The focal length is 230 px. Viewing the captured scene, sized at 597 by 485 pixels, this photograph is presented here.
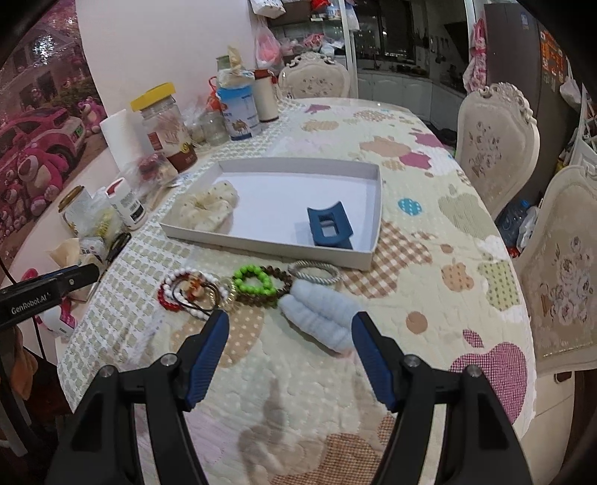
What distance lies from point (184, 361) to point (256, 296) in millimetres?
179

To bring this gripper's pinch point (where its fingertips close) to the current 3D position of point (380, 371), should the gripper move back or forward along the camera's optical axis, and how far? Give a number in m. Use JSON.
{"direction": "back", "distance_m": 0.053}

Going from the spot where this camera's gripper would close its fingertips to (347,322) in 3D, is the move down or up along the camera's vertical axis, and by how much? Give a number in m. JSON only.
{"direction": "down", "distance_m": 0.023}

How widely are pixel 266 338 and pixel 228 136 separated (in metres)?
0.635

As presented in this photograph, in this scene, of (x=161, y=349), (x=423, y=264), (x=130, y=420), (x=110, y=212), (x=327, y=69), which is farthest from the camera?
(x=327, y=69)

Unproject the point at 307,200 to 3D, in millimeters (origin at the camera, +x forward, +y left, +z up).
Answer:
(361, -31, 89)

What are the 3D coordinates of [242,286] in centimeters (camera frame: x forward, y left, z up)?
(26.6, 5.4, -3.8)

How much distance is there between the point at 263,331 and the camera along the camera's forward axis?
0.235m

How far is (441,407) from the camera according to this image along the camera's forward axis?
14.6 cm

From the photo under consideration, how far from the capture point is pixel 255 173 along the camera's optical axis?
1.467 ft

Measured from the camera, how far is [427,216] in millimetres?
305

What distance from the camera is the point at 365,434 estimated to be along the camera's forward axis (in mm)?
150

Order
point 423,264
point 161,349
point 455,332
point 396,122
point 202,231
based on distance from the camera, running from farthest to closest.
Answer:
1. point 396,122
2. point 202,231
3. point 423,264
4. point 161,349
5. point 455,332

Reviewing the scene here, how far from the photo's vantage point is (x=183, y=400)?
0.060 meters

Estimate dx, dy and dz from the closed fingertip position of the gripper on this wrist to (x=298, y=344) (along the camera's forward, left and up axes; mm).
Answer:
(91, -9, -55)

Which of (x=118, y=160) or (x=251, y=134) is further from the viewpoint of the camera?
(x=251, y=134)

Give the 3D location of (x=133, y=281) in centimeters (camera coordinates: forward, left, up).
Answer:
(30.9, 25.3, -4.4)

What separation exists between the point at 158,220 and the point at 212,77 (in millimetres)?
700

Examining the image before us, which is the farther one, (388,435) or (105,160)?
(105,160)

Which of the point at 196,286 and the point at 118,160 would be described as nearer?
the point at 196,286

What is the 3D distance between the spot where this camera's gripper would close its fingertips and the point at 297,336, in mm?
108

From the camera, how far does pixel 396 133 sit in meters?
0.519

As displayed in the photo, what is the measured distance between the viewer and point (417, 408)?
5.1 cm

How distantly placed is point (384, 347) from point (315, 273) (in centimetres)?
19.0

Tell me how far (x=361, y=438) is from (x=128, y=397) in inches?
7.50

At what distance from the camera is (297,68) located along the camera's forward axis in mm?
1138

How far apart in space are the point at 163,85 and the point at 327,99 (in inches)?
28.83
